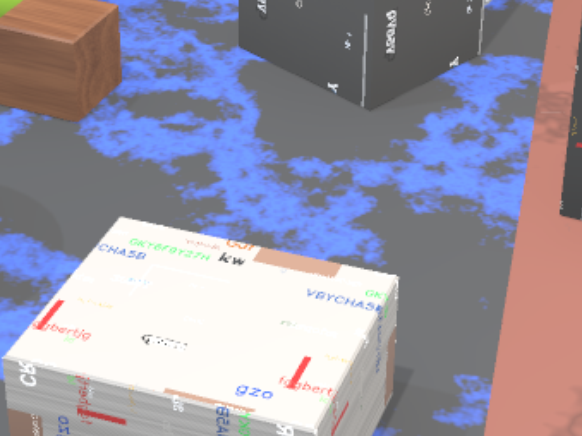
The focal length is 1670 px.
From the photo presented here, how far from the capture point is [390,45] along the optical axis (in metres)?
0.639

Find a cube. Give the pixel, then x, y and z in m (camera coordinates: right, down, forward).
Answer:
[57,54], at (-0.087, -0.061, 0.623)

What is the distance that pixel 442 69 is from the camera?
2.201 ft

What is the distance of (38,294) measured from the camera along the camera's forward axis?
54.5 cm

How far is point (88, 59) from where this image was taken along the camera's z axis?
24.87 inches

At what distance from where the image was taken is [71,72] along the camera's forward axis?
0.625 metres

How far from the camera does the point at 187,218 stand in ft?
1.913

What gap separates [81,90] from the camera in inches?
24.89

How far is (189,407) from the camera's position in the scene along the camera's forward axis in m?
0.432
